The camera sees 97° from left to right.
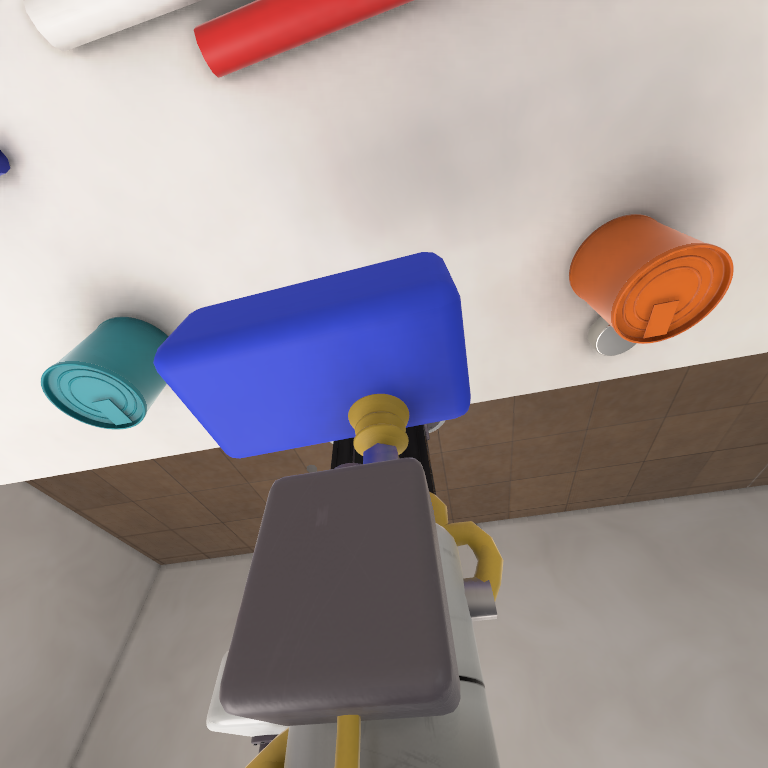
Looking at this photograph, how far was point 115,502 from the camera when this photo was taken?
1.95 meters

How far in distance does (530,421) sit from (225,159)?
5.422 feet

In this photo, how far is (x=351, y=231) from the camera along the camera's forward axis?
0.22m

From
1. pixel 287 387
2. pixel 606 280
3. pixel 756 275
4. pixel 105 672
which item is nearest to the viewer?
pixel 287 387

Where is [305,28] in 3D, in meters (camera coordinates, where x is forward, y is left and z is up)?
(0.150, 0.035, 0.159)

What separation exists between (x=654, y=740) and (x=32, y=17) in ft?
8.08

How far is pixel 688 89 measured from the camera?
0.590ft

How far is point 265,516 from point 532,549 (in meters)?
2.42

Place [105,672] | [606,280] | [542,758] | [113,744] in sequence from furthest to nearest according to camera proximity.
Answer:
[105,672] → [113,744] → [542,758] → [606,280]

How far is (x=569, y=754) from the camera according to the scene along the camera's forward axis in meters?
1.44

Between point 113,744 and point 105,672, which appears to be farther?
point 105,672

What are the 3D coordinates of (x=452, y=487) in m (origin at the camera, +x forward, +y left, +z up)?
(1.960, -0.400, -0.604)

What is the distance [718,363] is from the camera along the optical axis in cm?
141.1

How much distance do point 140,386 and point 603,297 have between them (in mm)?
310

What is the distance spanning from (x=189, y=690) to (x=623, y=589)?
2478mm

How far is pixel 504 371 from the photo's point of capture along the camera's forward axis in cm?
30.3

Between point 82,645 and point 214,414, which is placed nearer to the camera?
point 214,414

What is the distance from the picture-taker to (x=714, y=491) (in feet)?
6.83

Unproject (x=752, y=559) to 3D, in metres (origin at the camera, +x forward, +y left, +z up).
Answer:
(1.798, -1.973, -0.940)

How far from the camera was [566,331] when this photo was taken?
0.28m

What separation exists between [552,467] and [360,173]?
2.00 m

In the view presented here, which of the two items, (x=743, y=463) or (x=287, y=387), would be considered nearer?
(x=287, y=387)

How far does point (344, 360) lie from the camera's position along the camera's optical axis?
0.11m
